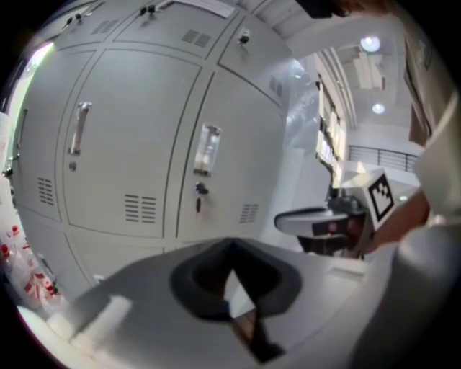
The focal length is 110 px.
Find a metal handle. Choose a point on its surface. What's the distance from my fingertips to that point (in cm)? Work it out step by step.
Where the fingertips would meet: at (238, 235), depth ≈ 11.0 cm
Metal handle: at (207, 150), depth ≈ 22.5 cm
Forward = object depth − fingertip depth = 22.5 − 11.0 = 11.5 cm
Right of the fingertips ≈ -6.0 cm
Down from the fingertips ≈ -12.7 cm
Straight-line distance = √(forward² + right² + down²) = √(11.5² + (-6.0)² + (-12.7)²) = 18.2 cm
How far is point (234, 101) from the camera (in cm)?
23.0
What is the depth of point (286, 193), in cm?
38.3
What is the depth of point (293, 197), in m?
0.367
